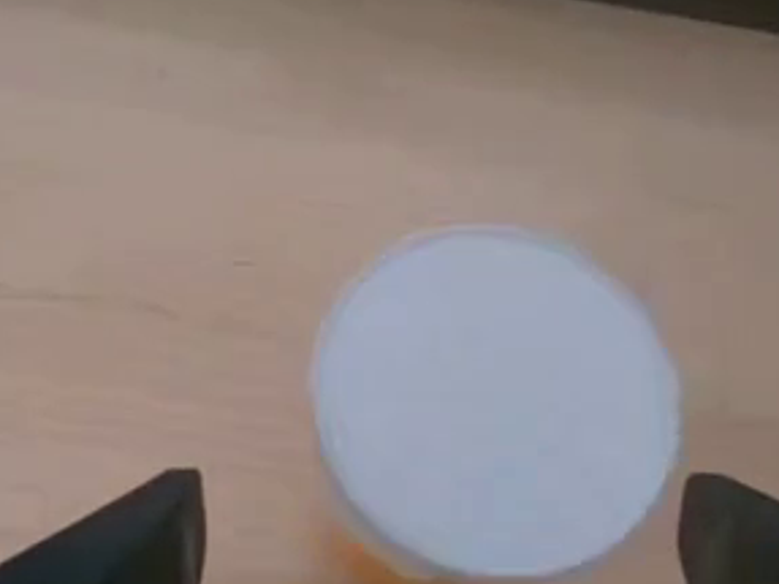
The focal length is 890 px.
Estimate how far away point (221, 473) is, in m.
0.17
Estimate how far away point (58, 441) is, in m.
0.17
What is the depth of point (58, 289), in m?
0.18
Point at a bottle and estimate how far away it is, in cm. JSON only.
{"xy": [498, 403], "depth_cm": 11.2}
